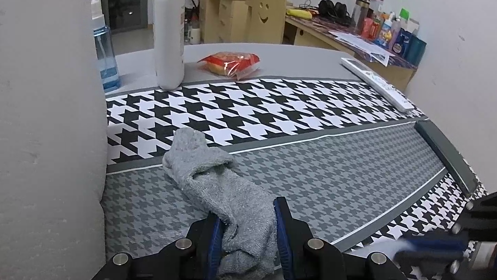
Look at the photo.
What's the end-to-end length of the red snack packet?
7.8 cm
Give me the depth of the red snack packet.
27.5 cm
